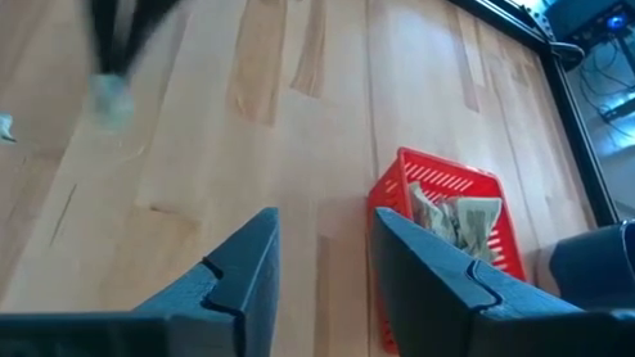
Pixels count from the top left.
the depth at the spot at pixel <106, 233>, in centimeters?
roughly 23.5 cm
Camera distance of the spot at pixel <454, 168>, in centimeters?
roughly 34.2 cm
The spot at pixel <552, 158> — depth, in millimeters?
roughly 553 mm
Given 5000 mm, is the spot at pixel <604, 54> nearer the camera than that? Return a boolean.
true
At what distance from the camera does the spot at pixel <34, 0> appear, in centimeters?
roughly 26.8 cm
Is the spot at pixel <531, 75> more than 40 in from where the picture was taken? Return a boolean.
false
